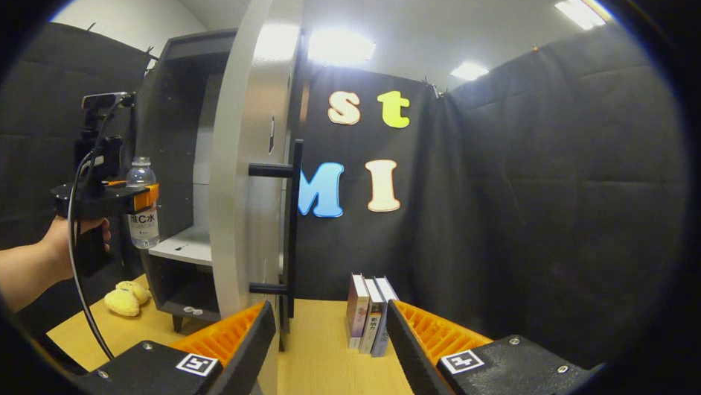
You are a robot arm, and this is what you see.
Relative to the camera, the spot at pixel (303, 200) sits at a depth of 97cm.
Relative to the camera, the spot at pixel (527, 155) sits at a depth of 65cm.
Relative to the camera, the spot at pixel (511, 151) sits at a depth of 73cm.
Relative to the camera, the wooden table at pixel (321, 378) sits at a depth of 41cm.
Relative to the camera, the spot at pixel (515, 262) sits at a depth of 63cm.
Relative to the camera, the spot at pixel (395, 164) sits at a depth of 115cm.
